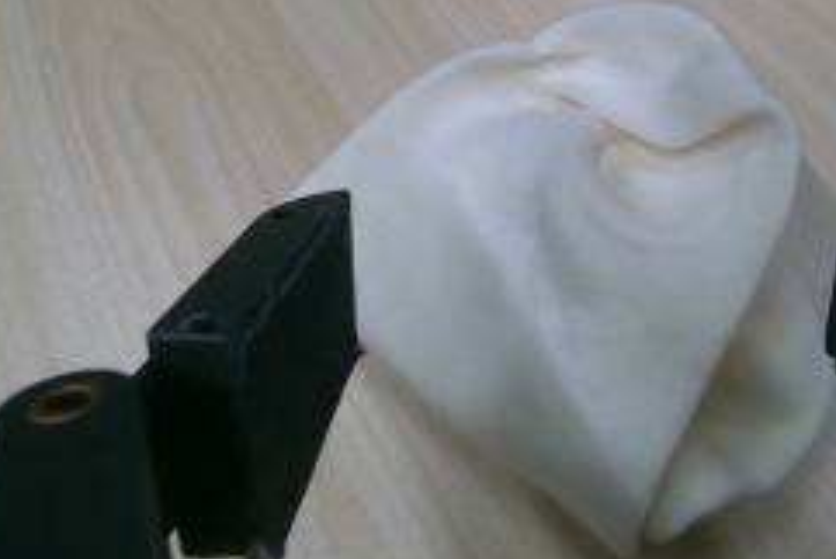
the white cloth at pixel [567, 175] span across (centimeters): 7.3
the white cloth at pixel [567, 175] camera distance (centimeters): 13.0
